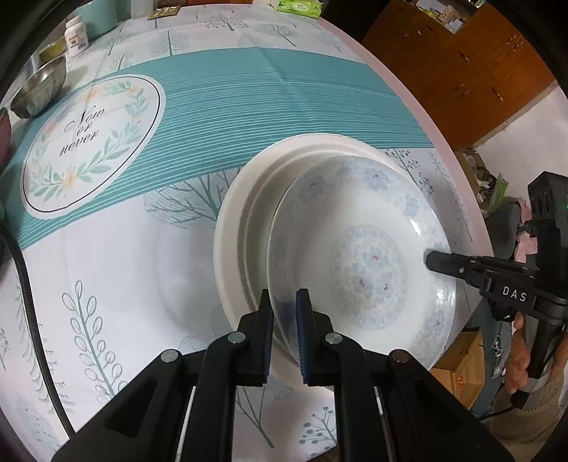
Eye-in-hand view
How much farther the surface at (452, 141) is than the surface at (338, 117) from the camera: 880mm.
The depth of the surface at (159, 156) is 153mm.
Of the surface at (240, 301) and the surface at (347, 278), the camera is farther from the surface at (347, 278).
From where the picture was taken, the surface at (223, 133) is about 175mm away.
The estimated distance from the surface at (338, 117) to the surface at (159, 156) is 202mm.
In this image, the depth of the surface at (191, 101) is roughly 177mm.
